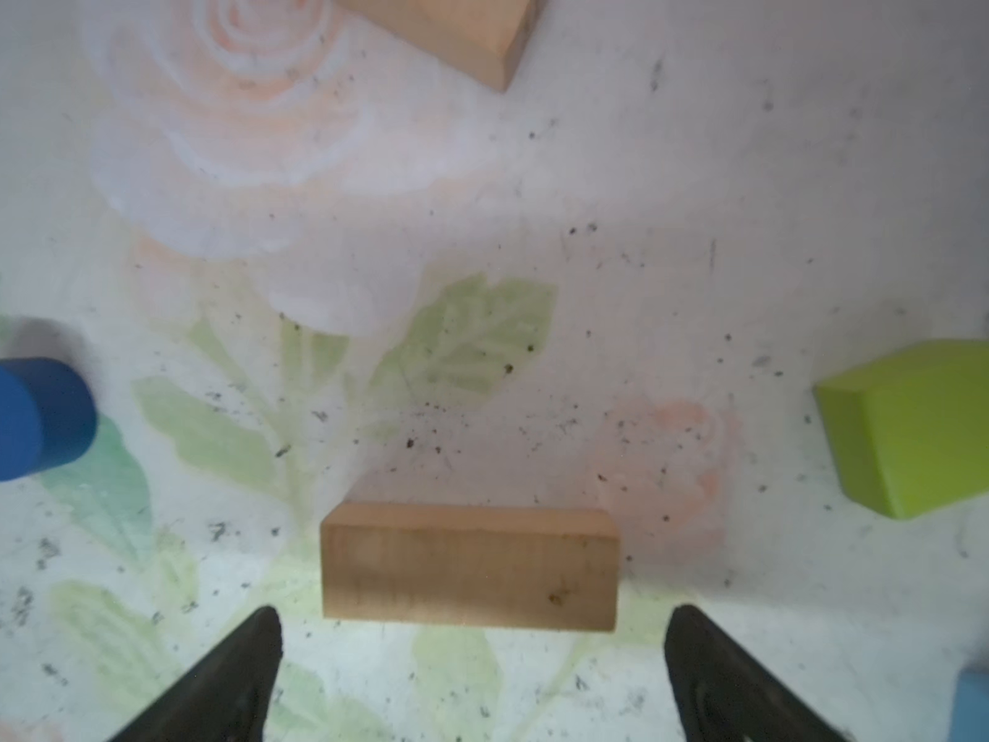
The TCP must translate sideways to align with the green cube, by ten centimetres right.
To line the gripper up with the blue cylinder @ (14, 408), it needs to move eleven centimetres left.
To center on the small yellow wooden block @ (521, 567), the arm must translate right.
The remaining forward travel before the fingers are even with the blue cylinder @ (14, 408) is three centimetres.
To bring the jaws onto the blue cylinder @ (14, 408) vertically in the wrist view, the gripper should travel four centimetres up.
